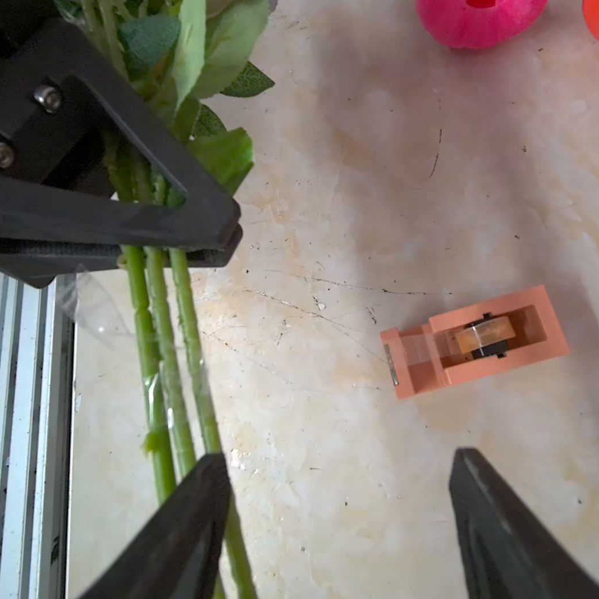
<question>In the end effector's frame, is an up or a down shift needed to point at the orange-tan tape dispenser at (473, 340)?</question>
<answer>For pointing at the orange-tan tape dispenser at (473, 340), the required vertical shift in the gripper's frame is down.</answer>
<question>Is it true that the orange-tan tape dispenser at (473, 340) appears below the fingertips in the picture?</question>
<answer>No.</answer>
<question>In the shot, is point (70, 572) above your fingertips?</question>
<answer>No.</answer>
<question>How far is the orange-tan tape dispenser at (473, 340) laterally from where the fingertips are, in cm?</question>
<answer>9.1 cm right to line up with the orange-tan tape dispenser at (473, 340).</answer>
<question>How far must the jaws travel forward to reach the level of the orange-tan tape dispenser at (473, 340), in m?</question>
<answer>0.148 m forward.</answer>
